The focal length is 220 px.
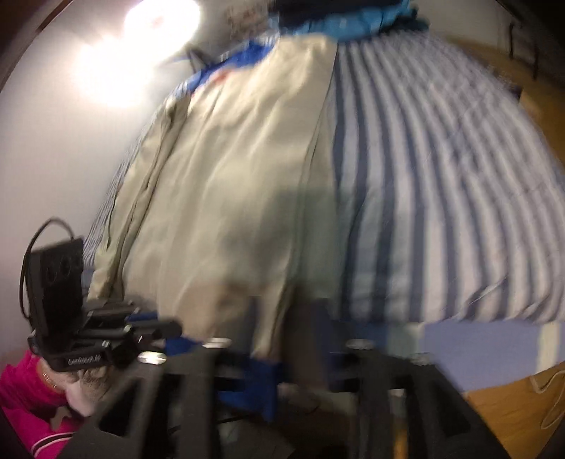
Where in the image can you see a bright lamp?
(141, 60)

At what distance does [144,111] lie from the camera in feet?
2.08

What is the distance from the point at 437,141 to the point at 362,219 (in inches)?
4.11

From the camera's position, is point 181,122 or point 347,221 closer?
point 347,221

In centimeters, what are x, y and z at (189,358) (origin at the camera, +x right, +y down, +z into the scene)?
(-3.5, 4.3, 6.9)

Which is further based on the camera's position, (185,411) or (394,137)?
(394,137)

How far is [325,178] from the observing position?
0.533 ft

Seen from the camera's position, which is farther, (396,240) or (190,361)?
(396,240)

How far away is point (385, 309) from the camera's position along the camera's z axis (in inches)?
4.71

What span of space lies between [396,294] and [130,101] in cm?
100.3

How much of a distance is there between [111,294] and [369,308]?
341mm

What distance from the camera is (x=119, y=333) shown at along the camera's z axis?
4.80 inches

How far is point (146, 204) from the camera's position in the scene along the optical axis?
0.30 m

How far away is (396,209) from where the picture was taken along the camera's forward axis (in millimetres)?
137

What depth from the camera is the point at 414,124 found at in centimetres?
15.2

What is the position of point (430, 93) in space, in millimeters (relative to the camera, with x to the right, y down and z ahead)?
(165, -169, 156)

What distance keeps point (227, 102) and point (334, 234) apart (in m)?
0.33

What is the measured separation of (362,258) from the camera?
135 millimetres
